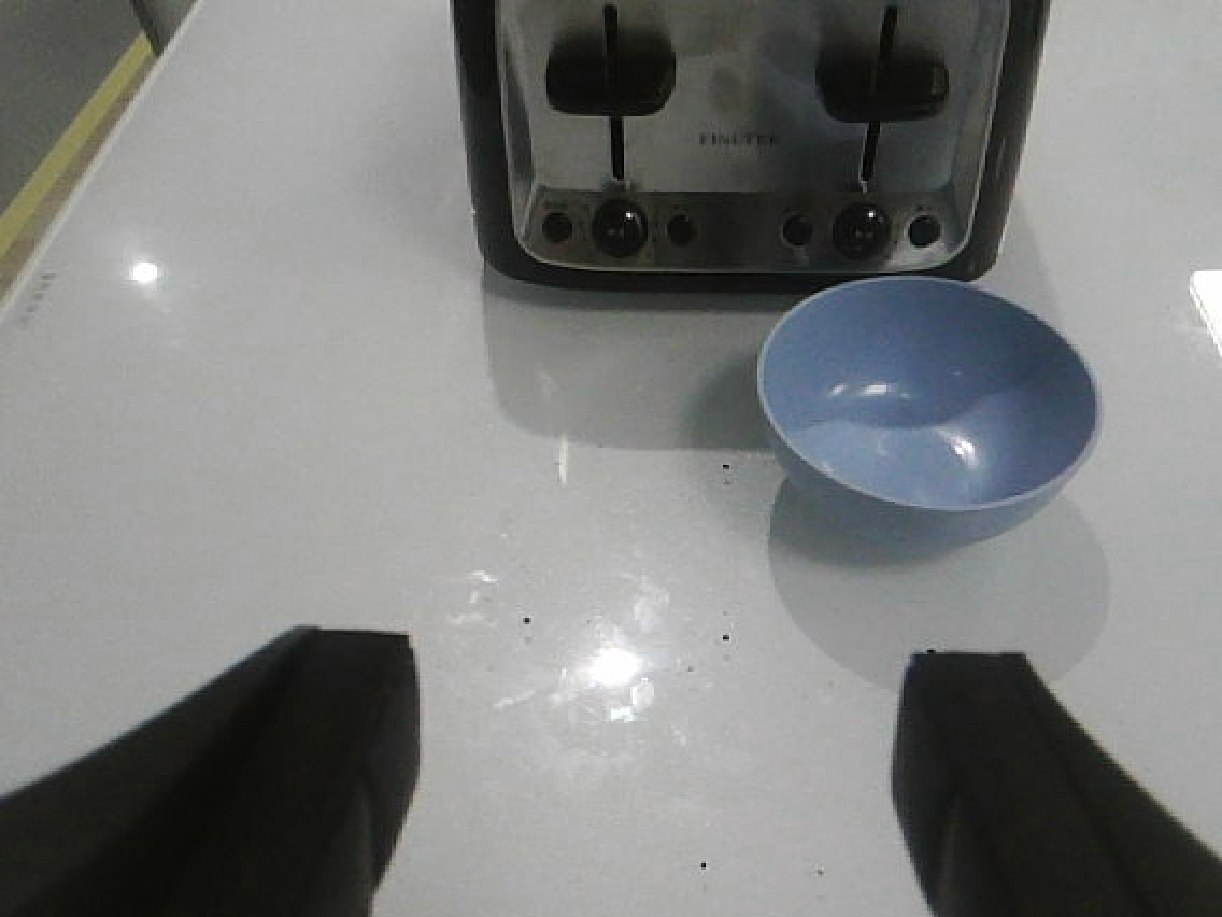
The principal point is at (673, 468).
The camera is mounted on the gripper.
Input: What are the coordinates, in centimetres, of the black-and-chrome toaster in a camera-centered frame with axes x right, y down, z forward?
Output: [-0.4, -14.7, 48.1]
